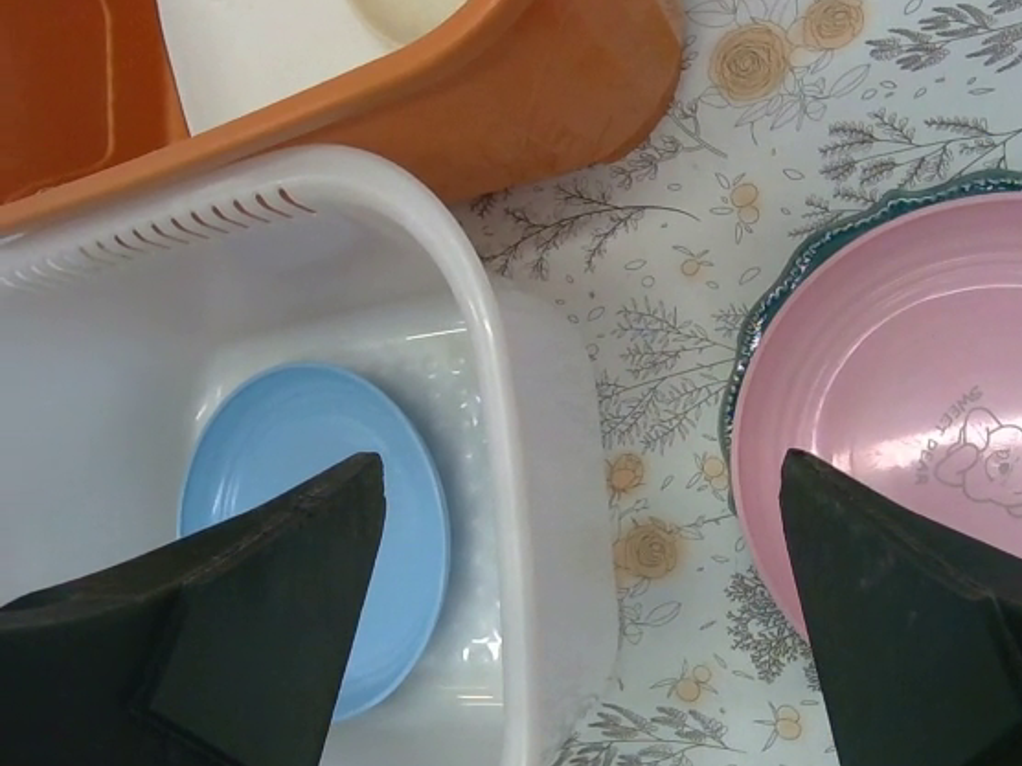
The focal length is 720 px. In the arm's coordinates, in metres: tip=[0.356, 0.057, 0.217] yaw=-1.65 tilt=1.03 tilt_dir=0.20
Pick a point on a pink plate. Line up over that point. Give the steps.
Pink plate: pixel (975, 359)
Where the gripper would land: (749, 457)
Offset right in the picture ~ 0.085 m
Offset up in the picture ~ 0.039 m
Picture right, in the arm's axes = (cos(yaw), sin(yaw)) = (cos(-1.65), sin(-1.65)) = (-0.079, -0.997)
Picture up, in the arm's axes = (-sin(yaw), cos(yaw)) = (0.997, -0.079)
Move = offset right * picture right + offset up * picture up = 0.085 * (-0.079, -0.997) + 0.039 * (0.997, -0.079) = (0.032, -0.088) m
Target = tip + move = (0.356, 0.057) + (0.032, -0.088) = (0.388, -0.031) m
Distance to move = sqrt(0.032**2 + (-0.088)**2) = 0.094 m
Already lined up (within 0.02 m)? 0.094 >= 0.02, so no
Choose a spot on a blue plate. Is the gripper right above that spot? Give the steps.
Blue plate: pixel (296, 421)
Where the gripper would land: (749, 457)
Offset right in the picture ~ -0.275 m
Offset up in the picture ~ 0.017 m
Picture right, in the arm's axes = (cos(yaw), sin(yaw)) = (cos(-1.65), sin(-1.65)) = (-0.079, -0.997)
Picture up, in the arm's axes = (-sin(yaw), cos(yaw)) = (0.997, -0.079)
Move = offset right * picture right + offset up * picture up = -0.275 * (-0.079, -0.997) + 0.017 * (0.997, -0.079) = (0.039, 0.273) m
Target = tip + move = (0.356, 0.057) + (0.039, 0.273) = (0.395, 0.330) m
Distance to move = sqrt(0.039**2 + 0.273**2) = 0.276 m
Lined up (within 0.02 m)? 0.276 >= 0.02, so no
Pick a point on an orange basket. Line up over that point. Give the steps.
Orange basket: pixel (548, 74)
Where the gripper would land: (749, 457)
Offset right in the picture ~ -0.054 m
Offset up in the picture ~ 0.139 m
Picture right, in the arm's axes = (cos(yaw), sin(yaw)) = (cos(-1.65), sin(-1.65)) = (-0.079, -0.997)
Picture up, in the arm's axes = (-sin(yaw), cos(yaw)) = (0.997, -0.079)
Move = offset right * picture right + offset up * picture up = -0.054 * (-0.079, -0.997) + 0.139 * (0.997, -0.079) = (0.143, 0.043) m
Target = tip + move = (0.356, 0.057) + (0.143, 0.043) = (0.499, 0.100) m
Distance to move = sqrt(0.143**2 + 0.043**2) = 0.149 m
Already lined up (within 0.02 m)? 0.149 >= 0.02, so no
